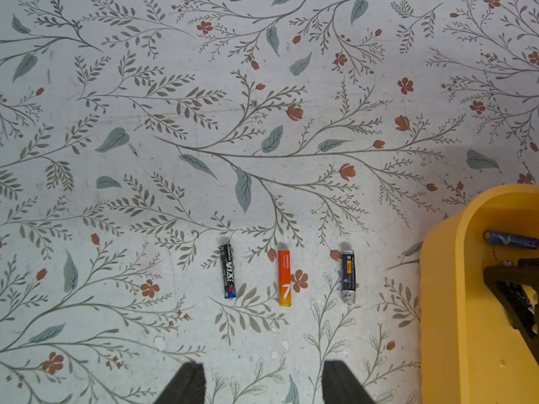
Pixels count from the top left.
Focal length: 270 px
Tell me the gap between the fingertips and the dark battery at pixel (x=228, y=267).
13.9 centimetres

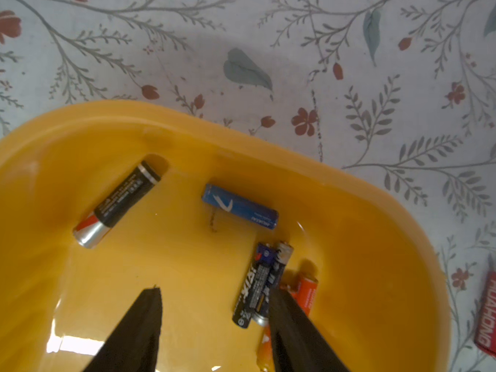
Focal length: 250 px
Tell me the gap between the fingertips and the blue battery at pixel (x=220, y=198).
5.1 centimetres

